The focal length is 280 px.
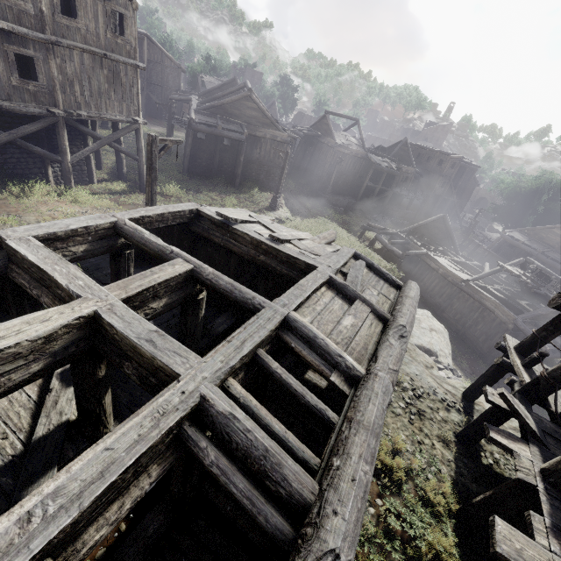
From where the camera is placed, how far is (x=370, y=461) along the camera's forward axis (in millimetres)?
3455

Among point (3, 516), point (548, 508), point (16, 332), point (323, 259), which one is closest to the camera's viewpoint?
point (3, 516)

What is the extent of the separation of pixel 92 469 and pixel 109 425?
3689 millimetres

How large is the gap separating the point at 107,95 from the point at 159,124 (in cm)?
3333

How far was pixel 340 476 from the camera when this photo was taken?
125 inches

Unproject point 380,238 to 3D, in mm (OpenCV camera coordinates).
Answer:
(10237, -4247, 28609)

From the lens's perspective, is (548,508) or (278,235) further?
(278,235)

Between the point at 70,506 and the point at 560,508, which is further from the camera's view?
the point at 560,508

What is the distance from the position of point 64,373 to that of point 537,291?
26340 millimetres

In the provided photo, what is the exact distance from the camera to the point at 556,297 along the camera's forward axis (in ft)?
25.4

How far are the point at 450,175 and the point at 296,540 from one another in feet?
168

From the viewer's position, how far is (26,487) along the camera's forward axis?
15.0ft

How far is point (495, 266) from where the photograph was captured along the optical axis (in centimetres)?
3756

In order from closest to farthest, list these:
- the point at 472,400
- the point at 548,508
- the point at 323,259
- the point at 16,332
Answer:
the point at 16,332 → the point at 548,508 → the point at 323,259 → the point at 472,400

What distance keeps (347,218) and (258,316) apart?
32701 millimetres

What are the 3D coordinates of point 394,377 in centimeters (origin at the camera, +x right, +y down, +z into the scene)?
(198, 169, 489)

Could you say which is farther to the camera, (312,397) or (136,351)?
(312,397)

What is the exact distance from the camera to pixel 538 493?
4.85 metres

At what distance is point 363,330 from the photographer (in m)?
6.03

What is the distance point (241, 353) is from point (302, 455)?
1.56 m

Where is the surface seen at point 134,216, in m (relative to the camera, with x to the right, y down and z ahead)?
(-3.59, -1.58, 6.89)

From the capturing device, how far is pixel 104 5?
13.6 meters

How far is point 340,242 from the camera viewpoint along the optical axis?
2092cm
